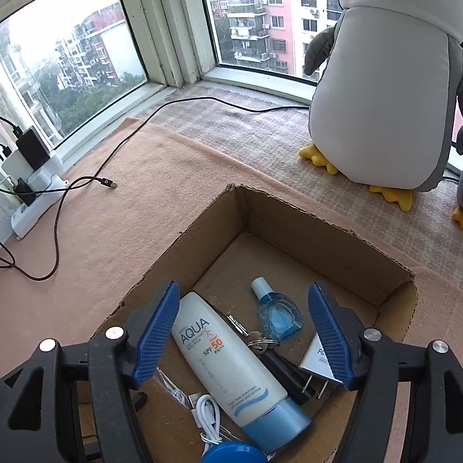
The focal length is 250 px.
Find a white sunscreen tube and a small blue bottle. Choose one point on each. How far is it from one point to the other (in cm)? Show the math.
White sunscreen tube: pixel (226, 363), depth ≈ 15.2 cm
Small blue bottle: pixel (278, 315), depth ≈ 17.6 cm
Difference in the image plane ≈ 4.7 cm
Depth difference = 17.6 - 15.2 = 2.4 cm
Distance = sqrt(difference in the image plane^2 + depth difference^2) = sqrt(4.7^2 + 2.4^2) = 5.3 cm
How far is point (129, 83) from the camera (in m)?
0.431
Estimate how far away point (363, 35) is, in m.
0.154
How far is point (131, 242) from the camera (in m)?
0.258
